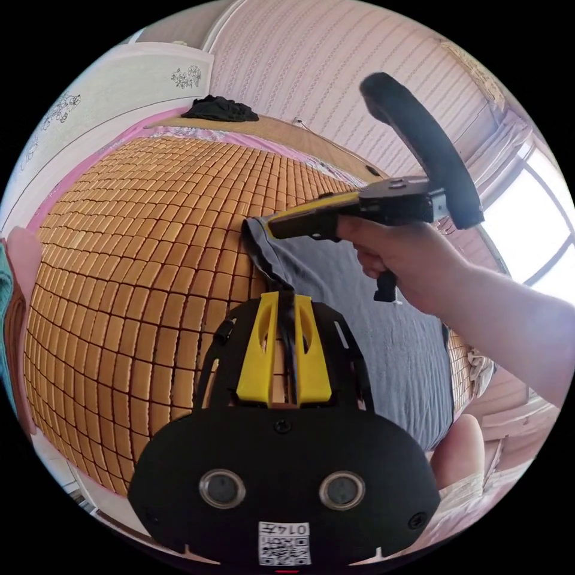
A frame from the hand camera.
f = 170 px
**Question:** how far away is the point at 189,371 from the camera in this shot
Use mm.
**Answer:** Maybe 142 millimeters.

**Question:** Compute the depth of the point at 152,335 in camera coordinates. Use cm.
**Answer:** I'd estimate 14.0 centimeters.

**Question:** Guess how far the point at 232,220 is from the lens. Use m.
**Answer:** Estimated at 0.250 meters.

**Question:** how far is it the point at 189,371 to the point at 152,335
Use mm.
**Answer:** About 56 millimeters apart.

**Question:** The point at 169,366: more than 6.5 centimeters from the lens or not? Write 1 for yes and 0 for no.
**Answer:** 1

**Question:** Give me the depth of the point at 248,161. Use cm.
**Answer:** Roughly 37.7 centimeters from the viewpoint.

